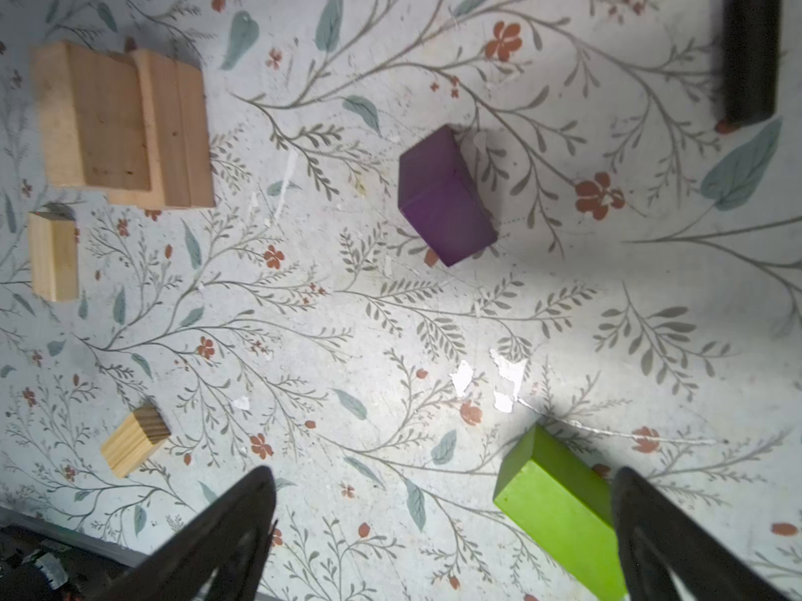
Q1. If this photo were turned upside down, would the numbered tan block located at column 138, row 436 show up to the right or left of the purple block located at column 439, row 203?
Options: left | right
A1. right

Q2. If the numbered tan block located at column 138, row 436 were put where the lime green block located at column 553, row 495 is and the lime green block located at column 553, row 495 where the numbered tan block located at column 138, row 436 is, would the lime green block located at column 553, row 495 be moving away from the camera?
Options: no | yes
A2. yes

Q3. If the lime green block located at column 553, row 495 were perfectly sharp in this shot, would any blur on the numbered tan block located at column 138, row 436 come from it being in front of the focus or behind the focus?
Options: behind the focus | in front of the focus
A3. behind the focus

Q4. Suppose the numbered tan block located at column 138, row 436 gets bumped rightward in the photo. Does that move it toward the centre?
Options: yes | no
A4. yes

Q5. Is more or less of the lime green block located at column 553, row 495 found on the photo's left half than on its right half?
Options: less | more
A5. less

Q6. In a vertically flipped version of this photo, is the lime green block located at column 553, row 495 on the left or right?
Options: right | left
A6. right

